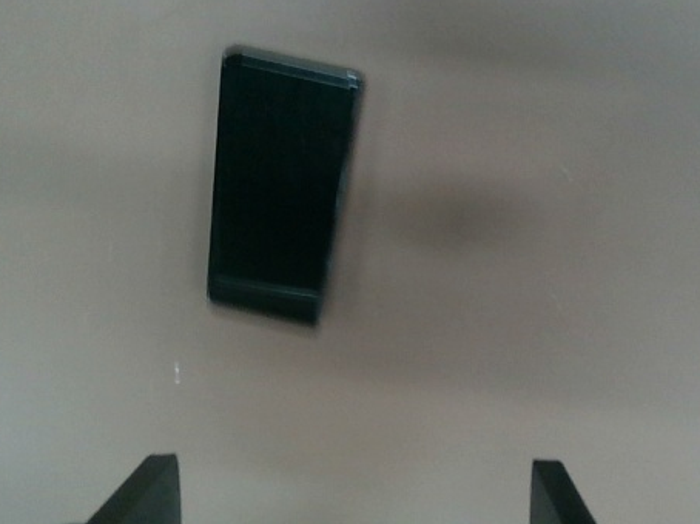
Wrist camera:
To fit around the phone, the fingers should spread 0.07 m.
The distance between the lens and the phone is 0.30 m.
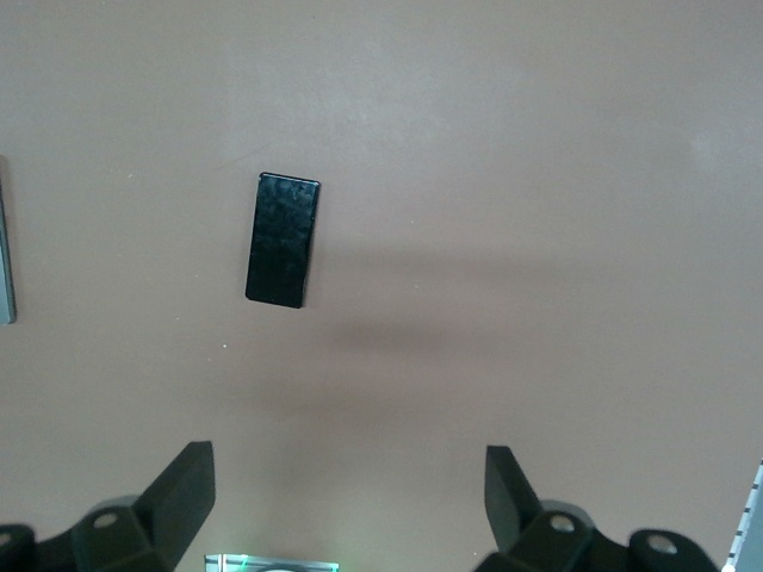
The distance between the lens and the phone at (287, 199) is 0.55 m.
